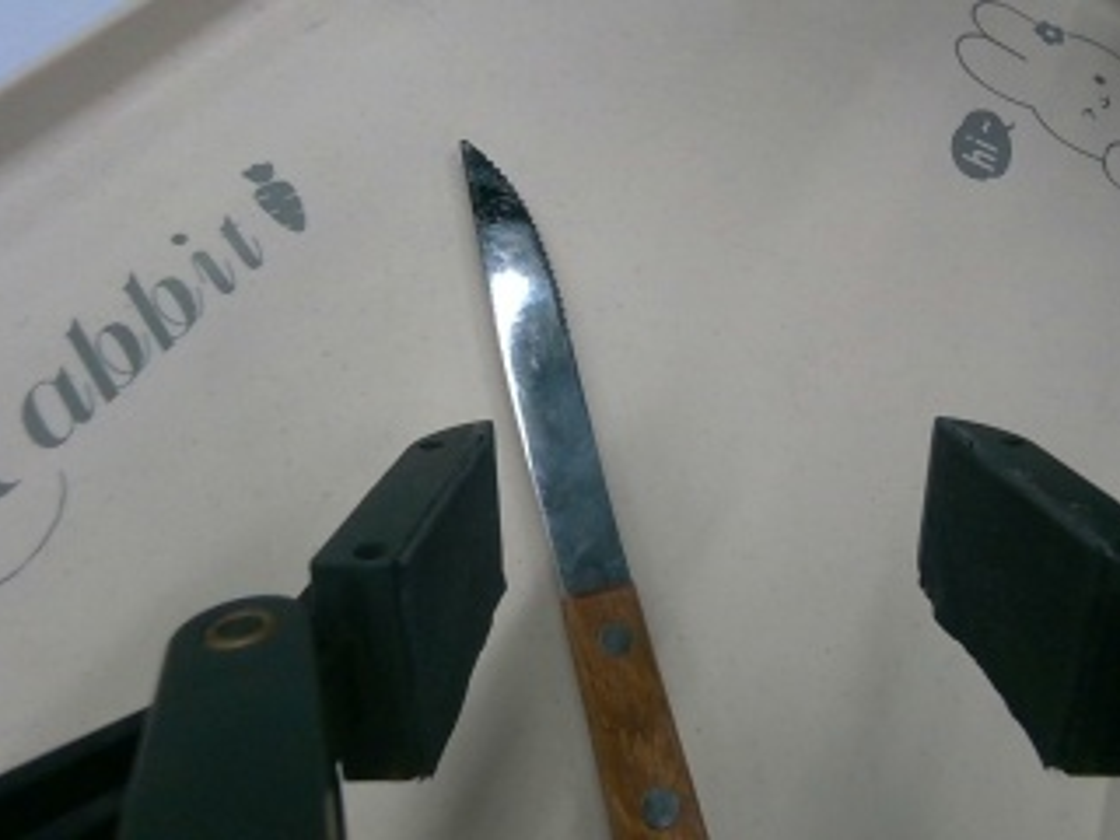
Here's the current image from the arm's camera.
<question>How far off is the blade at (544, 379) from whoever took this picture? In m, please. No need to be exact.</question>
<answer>0.16 m</answer>
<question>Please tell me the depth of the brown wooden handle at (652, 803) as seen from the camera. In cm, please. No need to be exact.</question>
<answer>12 cm</answer>
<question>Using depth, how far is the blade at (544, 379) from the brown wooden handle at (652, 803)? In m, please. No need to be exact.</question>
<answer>0.08 m</answer>
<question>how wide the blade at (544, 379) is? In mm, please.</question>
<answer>14 mm</answer>
